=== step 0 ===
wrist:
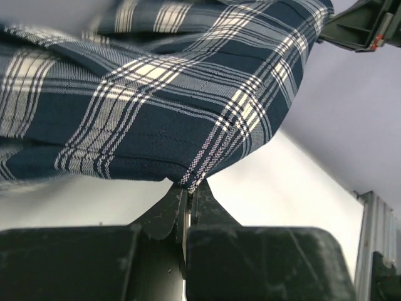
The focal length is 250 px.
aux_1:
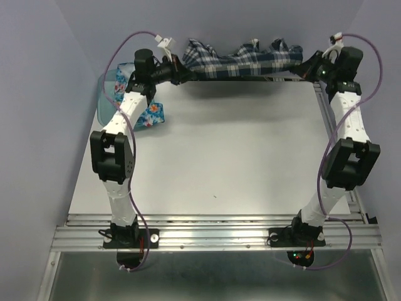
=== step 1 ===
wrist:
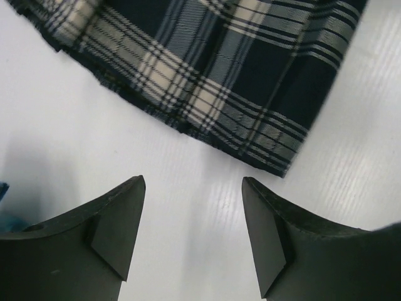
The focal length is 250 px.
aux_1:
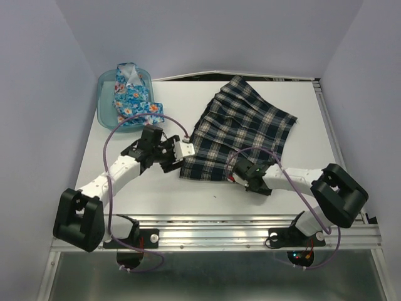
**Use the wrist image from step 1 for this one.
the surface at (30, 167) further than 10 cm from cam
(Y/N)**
Y

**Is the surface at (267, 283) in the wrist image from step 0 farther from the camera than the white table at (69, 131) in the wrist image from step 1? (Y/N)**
N

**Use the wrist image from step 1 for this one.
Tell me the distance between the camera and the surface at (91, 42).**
22.5 cm

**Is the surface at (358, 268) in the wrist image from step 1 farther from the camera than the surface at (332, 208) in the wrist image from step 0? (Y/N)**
N

